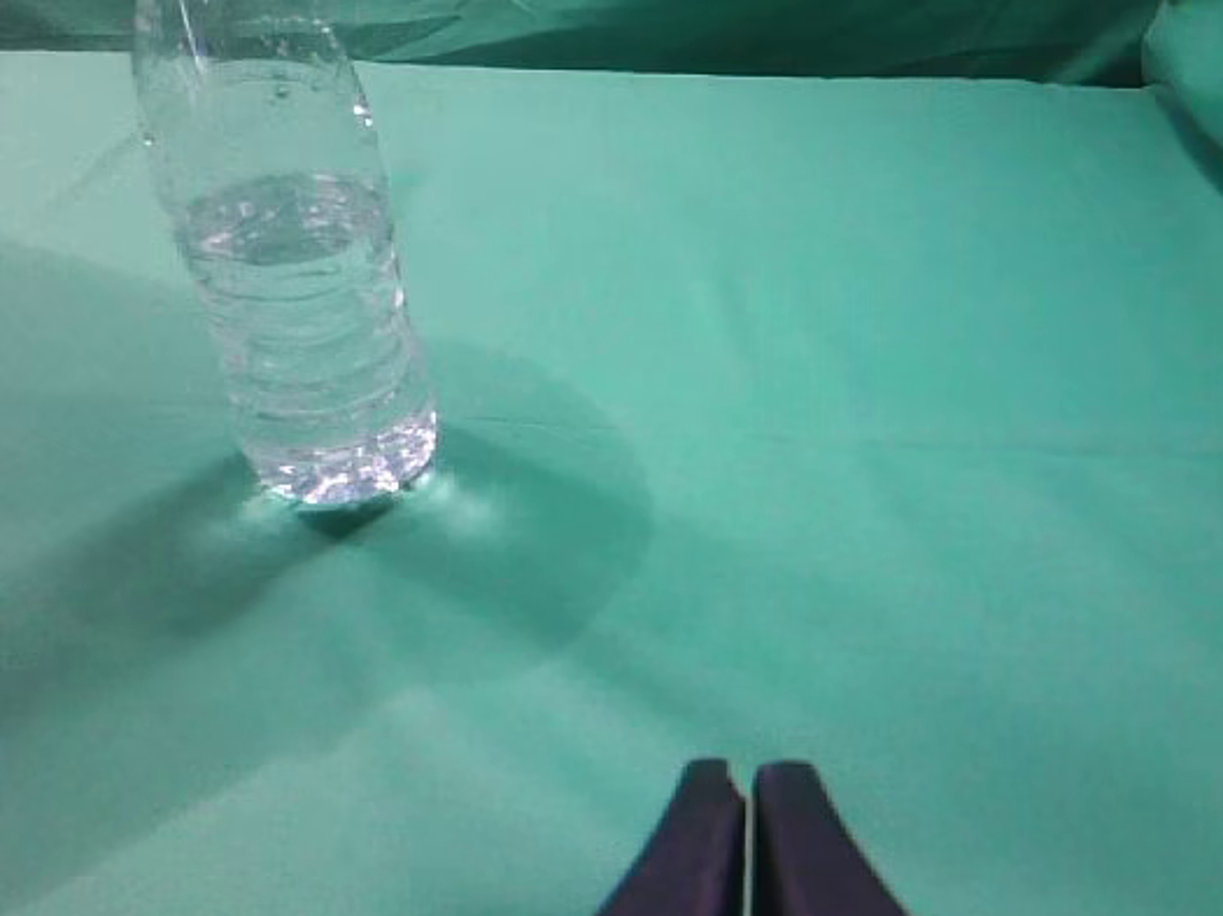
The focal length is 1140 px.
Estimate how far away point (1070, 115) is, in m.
0.595
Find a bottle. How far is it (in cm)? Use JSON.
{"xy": [262, 143], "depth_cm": 27.7}
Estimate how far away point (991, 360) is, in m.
0.417
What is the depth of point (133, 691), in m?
0.297
